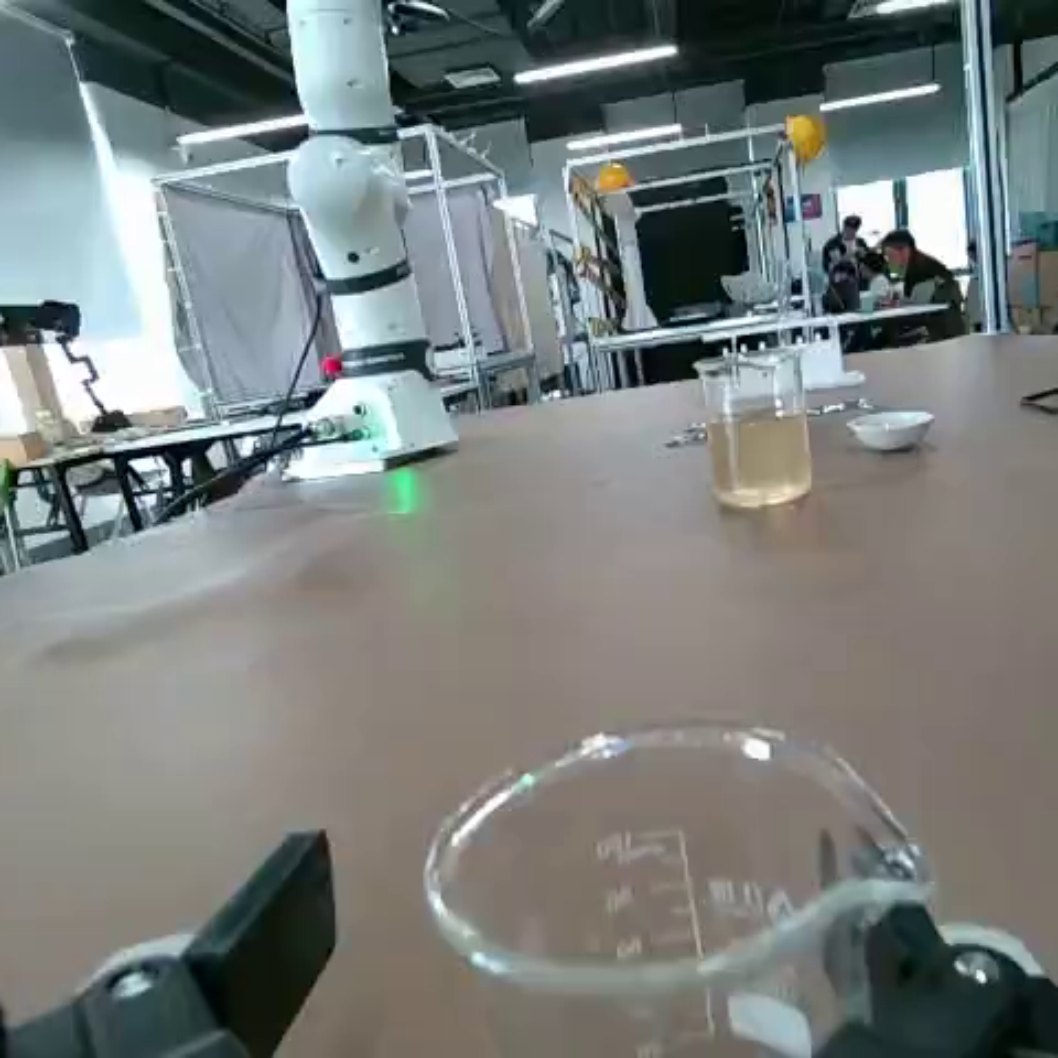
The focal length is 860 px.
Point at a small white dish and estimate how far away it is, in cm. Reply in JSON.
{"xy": [887, 430], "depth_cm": 68.5}
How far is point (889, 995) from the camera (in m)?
0.104
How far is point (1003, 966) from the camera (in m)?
0.094
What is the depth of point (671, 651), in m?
0.359
